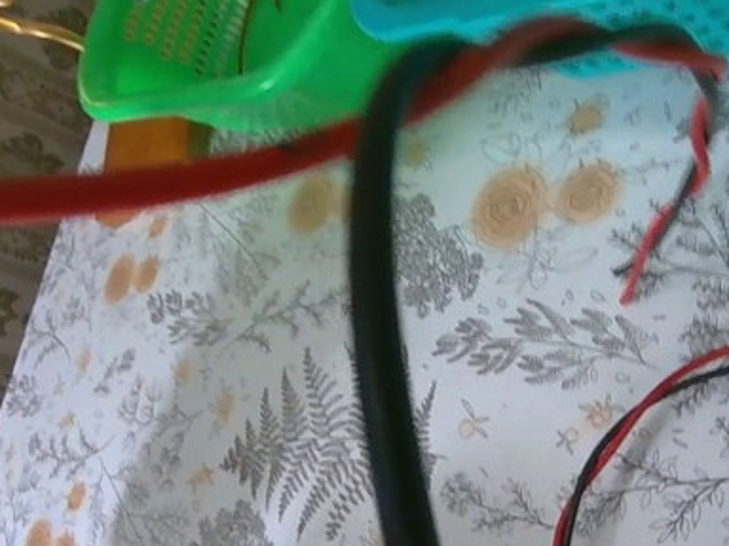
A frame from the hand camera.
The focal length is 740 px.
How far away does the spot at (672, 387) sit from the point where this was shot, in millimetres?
About 254 millimetres from the camera.
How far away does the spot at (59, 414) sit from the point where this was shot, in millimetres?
About 595 millimetres from the camera.
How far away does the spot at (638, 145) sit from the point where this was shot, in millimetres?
About 304 millimetres from the camera.
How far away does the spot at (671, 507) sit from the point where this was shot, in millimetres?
About 247 millimetres from the camera.
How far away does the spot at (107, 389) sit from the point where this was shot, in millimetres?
About 556 millimetres from the camera.
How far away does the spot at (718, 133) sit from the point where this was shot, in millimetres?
About 280 millimetres from the camera.
